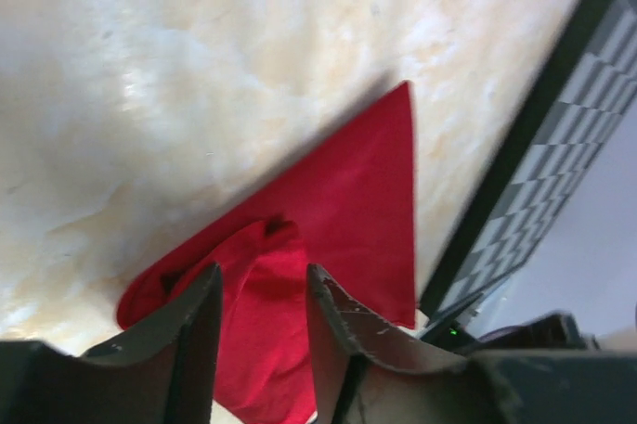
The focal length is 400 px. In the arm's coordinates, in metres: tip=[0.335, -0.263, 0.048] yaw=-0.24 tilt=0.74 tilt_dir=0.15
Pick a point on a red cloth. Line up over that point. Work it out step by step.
Red cloth: pixel (328, 217)
Spot straight below the gripper: (224, 242)
Offset right in the image ~ 0.062 m
Offset up in the image ~ -0.014 m (measured in the arm's xy plane; from this camera angle, the point appears above the landing spot)
Image right, in the arm's axes = (cos(yaw), sin(yaw)) = (cos(-0.24), sin(-0.24)) = (0.971, -0.238)
Image up, in the arm's axes = (-sin(yaw), cos(yaw)) = (0.238, 0.971)
Move = offset right * image right + offset up * image up = 0.062 * (0.971, -0.238) + (-0.014) * (0.238, 0.971) = (0.057, -0.028) m
Goal = tip + move = (0.335, -0.263) + (0.057, -0.028) = (0.392, -0.291) m
Length of the move = sqrt(0.057**2 + (-0.028)**2) = 0.064 m
Lined up to begin with (within 0.02 m)? 0.064 >= 0.02, so no
